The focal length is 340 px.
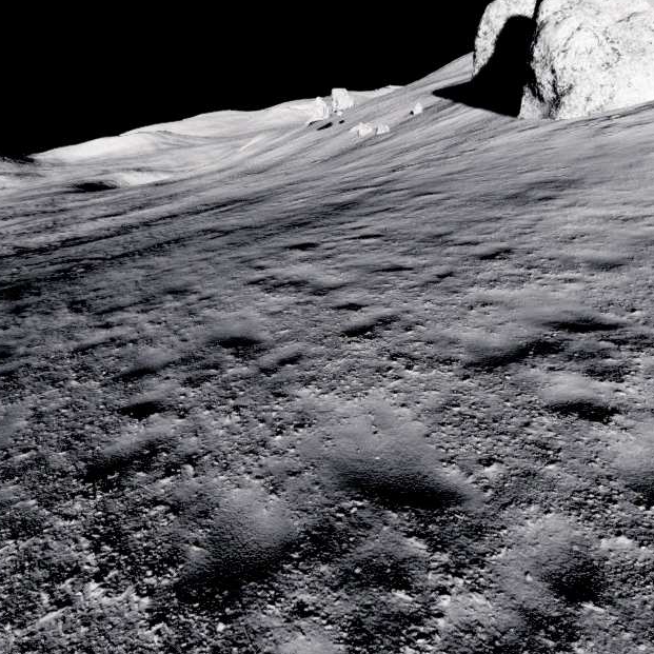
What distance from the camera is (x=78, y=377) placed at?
6.10 meters

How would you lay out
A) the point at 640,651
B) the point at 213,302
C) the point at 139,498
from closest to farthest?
the point at 640,651 → the point at 139,498 → the point at 213,302

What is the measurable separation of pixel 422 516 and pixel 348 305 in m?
4.44

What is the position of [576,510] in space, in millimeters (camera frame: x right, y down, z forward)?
(2208, 1617, 3031)

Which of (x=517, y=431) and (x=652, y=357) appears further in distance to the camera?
(x=652, y=357)

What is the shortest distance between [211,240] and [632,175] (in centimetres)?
1552

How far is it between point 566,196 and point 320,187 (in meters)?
14.9

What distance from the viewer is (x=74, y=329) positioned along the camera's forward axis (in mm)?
8164

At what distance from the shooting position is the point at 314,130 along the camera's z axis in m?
66.2

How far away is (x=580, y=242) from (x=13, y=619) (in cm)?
1077

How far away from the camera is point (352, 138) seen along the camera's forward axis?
43329 millimetres

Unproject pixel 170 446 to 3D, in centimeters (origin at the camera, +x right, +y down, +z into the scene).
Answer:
(-199, 150, 427)

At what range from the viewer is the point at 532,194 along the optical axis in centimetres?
1120

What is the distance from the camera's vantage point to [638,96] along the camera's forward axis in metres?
17.3

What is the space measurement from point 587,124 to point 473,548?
22017 millimetres

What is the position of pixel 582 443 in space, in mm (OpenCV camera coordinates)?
(2692, 1225, 3596)

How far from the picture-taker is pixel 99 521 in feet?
11.4

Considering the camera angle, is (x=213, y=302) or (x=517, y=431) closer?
(x=517, y=431)

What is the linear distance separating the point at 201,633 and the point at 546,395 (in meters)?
4.29

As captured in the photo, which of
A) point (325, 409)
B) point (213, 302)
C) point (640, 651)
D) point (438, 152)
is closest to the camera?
point (640, 651)

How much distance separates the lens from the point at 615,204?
30.3 feet

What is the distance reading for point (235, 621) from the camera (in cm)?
262

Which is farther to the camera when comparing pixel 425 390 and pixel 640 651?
pixel 425 390
